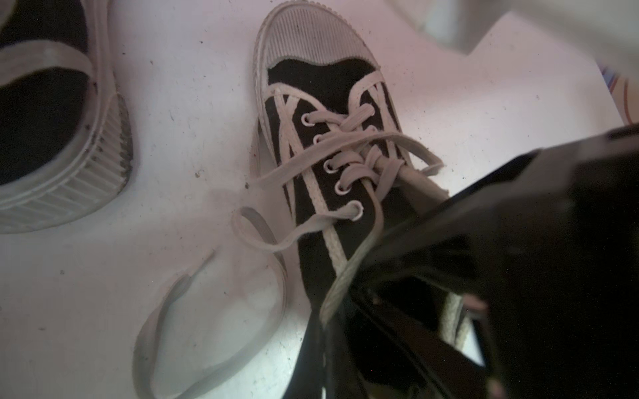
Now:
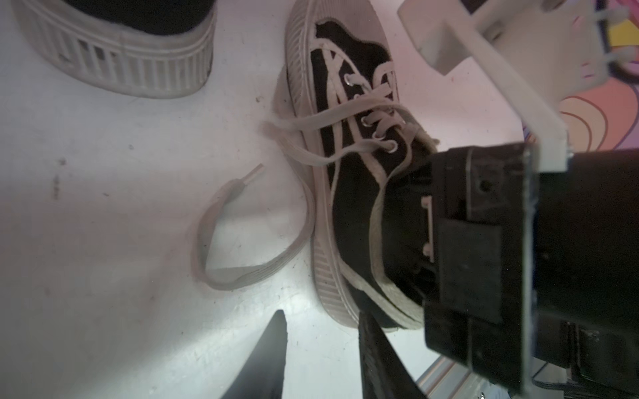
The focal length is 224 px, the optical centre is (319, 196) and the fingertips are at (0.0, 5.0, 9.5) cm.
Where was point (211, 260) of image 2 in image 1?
[160, 373]
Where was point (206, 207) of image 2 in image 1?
[149, 312]
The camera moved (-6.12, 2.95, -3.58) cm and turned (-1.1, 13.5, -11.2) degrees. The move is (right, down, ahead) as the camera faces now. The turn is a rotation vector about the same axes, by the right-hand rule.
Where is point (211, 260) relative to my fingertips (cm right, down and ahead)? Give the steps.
Match in image 1: (160, 373)
Lens distortion: small
With the camera's turn undone = (160, 373) rotated by (1.1, -13.5, 11.2) degrees = (23, 363)
Parallax in x = 23 - 211 = -188 px
Pixels from centre = 23 - 319 = -296 px
Depth = (focal length · move right - pixels from centre · move ahead) / parallax = (224 · (-6.12) - (-296) · (-3.58)) / (-188) = (-1370.88 - 1059.68) / (-188) = -2430.56 / (-188) = 12.9 cm
Right of the camera ≈ -6.2 cm
Down from the camera ≈ 3.5 cm
Offset = (right, down, depth) - fingertips = (-6.2, 3.5, 12.9) - (0.0, 5.0, 9.5) = (-6.2, -1.5, 3.4) cm
Is that point where the fingertips would close? no
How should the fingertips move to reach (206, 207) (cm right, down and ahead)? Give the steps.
Match in image 1: (149, 312)
Lens distortion: small
With the camera's turn undone = (149, 312) rotated by (1.1, -13.5, 11.2) degrees = (21, 287)
Parallax in x = 21 - 206 = -185 px
Pixels from centre = 21 - 319 = -298 px
Depth = (focal length · move right - pixels from centre · move ahead) / parallax = (224 · (-6.12) - (-298) · (-3.58)) / (-185) = (-1370.88 - 1066.84) / (-185) = -2437.72 / (-185) = 13.2 cm
Right of the camera = (x - centre x) · depth / focal length = (206 - 319) · 13.2 / 224 = -6.7 cm
Down from the camera = (y - centre y) · depth / focal length = (207 - 196) · 13.2 / 224 = 0.6 cm
Offset = (right, down, depth) - fingertips = (-6.7, 0.6, 13.2) - (0.0, 5.0, 9.5) = (-6.7, -4.4, 3.7) cm
Is that point where the fingertips would close? no
